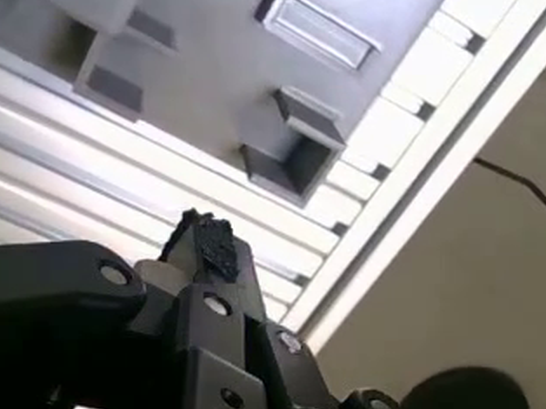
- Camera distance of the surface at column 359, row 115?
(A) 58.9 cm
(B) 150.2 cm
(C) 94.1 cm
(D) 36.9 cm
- D
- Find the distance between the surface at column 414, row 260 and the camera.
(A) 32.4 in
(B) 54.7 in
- B
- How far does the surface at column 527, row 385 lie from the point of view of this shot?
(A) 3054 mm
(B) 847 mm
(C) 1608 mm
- C
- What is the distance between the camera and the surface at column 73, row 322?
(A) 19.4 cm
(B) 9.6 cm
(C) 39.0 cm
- B
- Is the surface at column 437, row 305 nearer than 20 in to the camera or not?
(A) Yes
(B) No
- B
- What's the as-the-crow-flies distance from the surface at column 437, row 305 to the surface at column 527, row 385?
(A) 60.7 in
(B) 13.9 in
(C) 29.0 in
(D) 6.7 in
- B
